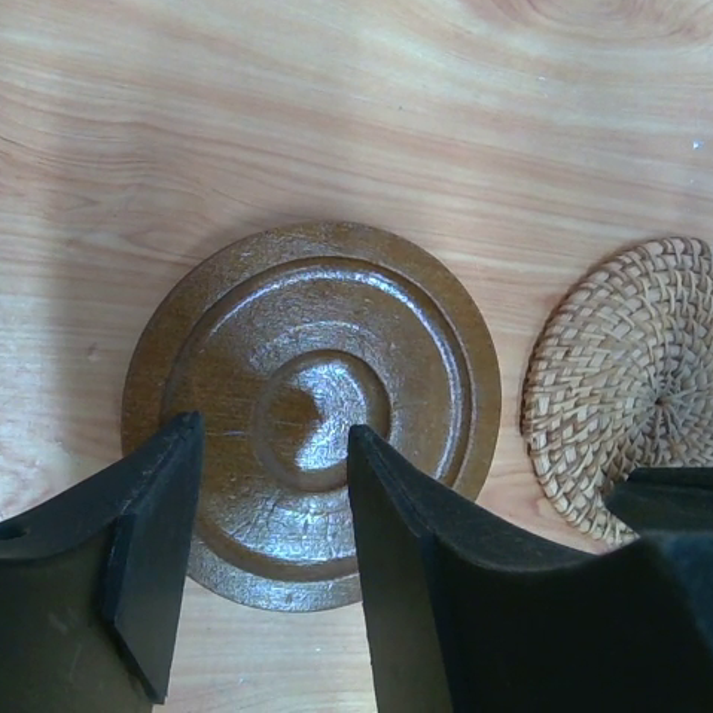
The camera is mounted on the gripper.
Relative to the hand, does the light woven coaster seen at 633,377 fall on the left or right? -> right
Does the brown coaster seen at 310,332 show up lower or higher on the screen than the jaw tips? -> Higher.
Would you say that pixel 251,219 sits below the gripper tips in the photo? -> No.
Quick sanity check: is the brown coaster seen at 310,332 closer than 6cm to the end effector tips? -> Yes.
